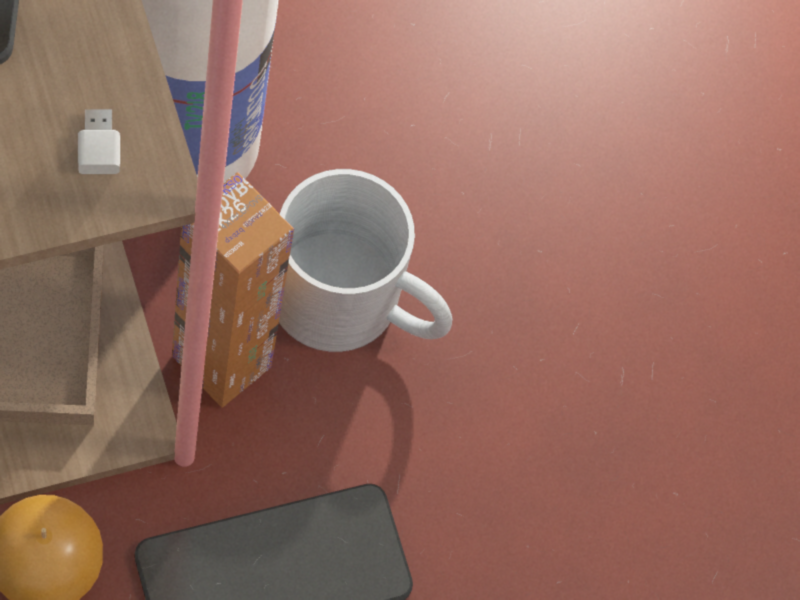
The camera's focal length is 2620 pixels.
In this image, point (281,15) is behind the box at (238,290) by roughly 0.26 m.
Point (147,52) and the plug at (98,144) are 0.06 m apart.
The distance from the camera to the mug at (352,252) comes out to 1.55 m.
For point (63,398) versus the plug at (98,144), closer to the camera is the plug at (98,144).
